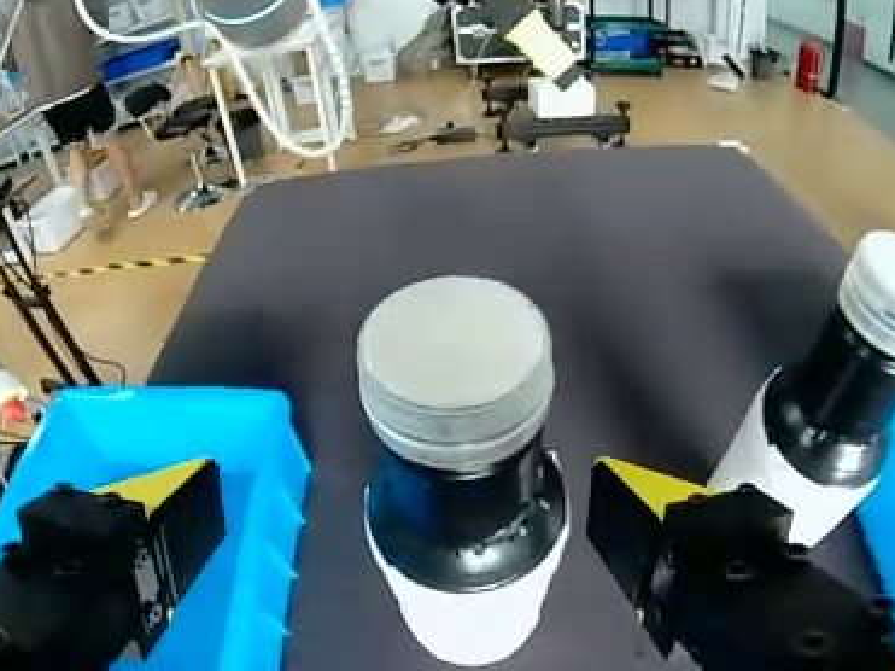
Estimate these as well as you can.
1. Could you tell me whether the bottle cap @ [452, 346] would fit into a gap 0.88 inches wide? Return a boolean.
False
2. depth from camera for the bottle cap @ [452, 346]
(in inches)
Somewhere near 3.9 inches.
